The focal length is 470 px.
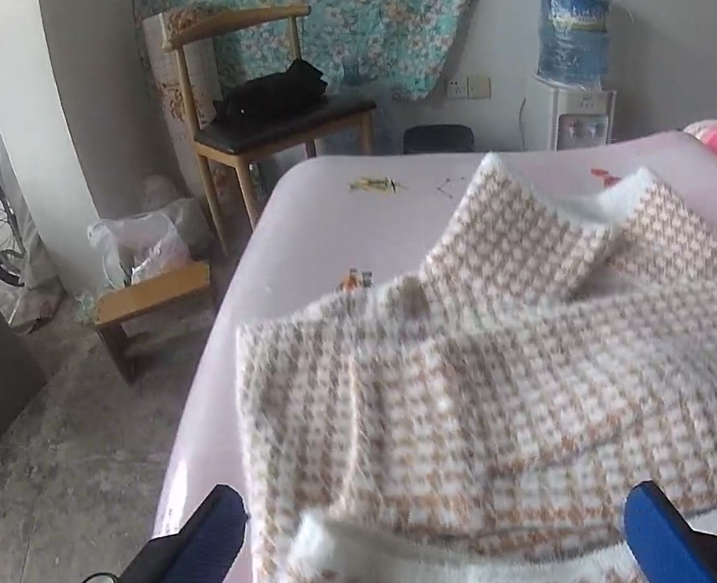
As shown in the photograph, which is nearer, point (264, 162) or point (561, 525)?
point (561, 525)

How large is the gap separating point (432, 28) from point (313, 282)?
1.493 m

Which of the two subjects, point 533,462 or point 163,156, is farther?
point 163,156

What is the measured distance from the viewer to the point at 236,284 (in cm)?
43.1

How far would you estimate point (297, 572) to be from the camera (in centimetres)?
16.4

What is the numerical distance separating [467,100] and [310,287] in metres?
1.554

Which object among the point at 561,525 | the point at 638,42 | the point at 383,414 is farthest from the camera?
the point at 638,42

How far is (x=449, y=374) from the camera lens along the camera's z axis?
9.74 inches

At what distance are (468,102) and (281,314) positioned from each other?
5.232 feet

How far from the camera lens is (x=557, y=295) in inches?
12.51

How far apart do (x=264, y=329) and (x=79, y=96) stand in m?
1.345

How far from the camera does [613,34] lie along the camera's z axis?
4.826 ft

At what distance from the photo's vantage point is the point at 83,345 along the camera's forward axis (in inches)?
47.97

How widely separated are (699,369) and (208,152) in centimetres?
117.4

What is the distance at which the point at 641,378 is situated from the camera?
211 mm

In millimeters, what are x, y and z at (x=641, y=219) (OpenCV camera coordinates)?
(238, -70, 352)

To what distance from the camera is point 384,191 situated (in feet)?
1.717

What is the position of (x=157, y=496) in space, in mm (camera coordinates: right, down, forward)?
(-400, 369, 786)

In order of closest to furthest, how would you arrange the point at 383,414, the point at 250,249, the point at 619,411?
the point at 619,411, the point at 383,414, the point at 250,249

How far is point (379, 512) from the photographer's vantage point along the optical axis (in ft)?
0.627

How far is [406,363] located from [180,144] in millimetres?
1539

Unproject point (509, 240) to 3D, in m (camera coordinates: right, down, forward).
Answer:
(0.112, -0.040, 0.343)

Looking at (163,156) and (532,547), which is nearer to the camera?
(532,547)
